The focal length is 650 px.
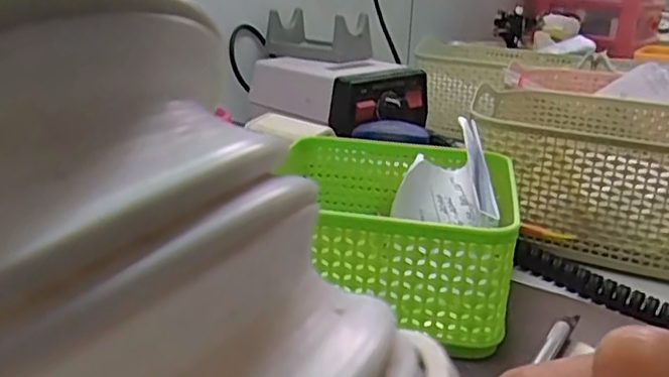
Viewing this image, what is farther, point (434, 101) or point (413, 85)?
point (434, 101)

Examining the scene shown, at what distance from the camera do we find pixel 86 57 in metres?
0.62

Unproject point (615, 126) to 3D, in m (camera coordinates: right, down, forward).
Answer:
(0.206, -0.046, 0.477)

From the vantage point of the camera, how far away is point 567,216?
0.39m

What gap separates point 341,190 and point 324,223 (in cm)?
13.4

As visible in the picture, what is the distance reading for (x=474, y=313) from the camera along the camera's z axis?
0.29 metres

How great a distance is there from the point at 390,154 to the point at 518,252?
101 millimetres

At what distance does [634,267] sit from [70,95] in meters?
0.52

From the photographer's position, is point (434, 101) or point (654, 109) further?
point (434, 101)

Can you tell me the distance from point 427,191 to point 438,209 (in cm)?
1.3

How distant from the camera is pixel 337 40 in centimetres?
62.2

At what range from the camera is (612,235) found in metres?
0.38

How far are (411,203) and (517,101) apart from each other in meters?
0.18

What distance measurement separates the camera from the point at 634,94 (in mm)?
563

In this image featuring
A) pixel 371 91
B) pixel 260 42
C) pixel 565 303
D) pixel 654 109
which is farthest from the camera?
pixel 260 42

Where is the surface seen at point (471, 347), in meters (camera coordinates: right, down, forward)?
(0.062, 0.072, 0.294)

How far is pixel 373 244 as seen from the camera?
29.0 cm

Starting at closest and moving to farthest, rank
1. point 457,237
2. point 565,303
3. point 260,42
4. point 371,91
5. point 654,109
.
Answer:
point 457,237
point 565,303
point 654,109
point 371,91
point 260,42

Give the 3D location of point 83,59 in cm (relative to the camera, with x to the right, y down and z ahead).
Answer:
(-24.2, -12.4, 62.5)

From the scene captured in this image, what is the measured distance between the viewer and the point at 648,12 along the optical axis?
3.386ft

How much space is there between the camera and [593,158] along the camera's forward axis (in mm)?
375

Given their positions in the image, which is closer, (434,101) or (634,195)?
(634,195)

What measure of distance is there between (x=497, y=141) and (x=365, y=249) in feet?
0.51
